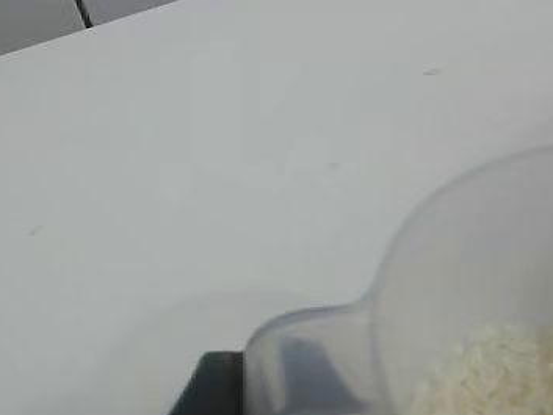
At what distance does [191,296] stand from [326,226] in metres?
0.04

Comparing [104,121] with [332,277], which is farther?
[104,121]

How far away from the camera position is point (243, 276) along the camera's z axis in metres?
0.23

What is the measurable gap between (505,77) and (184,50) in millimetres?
127

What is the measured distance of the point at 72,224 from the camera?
0.26 metres

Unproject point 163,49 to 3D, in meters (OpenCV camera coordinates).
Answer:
(-0.046, -0.065, 0.331)

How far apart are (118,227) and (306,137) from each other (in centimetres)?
6.9

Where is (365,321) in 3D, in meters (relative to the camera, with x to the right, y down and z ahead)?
(0.023, 0.030, 0.211)

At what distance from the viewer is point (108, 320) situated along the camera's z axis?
0.754 feet

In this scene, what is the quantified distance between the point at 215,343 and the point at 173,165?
0.08 meters

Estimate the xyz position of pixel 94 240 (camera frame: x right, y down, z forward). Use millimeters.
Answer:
(-57, 10, 256)

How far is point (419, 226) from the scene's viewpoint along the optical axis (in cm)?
23.0

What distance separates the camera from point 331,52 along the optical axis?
11.99 inches

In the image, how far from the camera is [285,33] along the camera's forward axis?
12.61 inches

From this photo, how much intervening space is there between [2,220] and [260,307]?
10.4cm

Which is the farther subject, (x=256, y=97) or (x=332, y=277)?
(x=256, y=97)

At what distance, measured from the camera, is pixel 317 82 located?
292mm

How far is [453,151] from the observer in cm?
25.1

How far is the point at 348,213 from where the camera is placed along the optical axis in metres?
0.24

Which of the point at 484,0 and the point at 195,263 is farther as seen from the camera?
the point at 484,0

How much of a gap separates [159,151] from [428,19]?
4.46 inches
